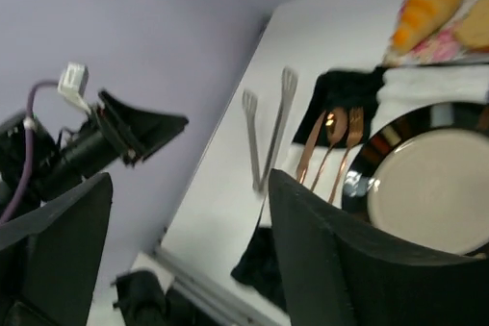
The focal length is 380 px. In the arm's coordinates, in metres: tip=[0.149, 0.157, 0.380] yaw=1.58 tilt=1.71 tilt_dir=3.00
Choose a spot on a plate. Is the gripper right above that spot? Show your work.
Plate: pixel (426, 180)
Going straight down, the gripper lands: below the picture
Gap right in the picture: about 0.019 m
Gap up in the picture: about 0.208 m
Picture right, in the arm's axes = (cos(yaw), sin(yaw)) = (cos(1.58), sin(1.58)) = (-0.009, 1.000)
Picture up, in the arm's axes = (-sin(yaw), cos(yaw)) = (-1.000, -0.009)
Move = gap right * picture right + gap up * picture up = 0.019 * (-0.009, 1.000) + 0.208 * (-1.000, -0.009) = (-0.208, 0.017) m
New position = tip + move = (0.149, 0.157) + (-0.208, 0.017) = (-0.059, 0.174) m
Length of the move = sqrt((-0.208)^2 + 0.017^2) = 0.209 m
Lined up (within 0.02 m)? 0.209 >= 0.02, so no
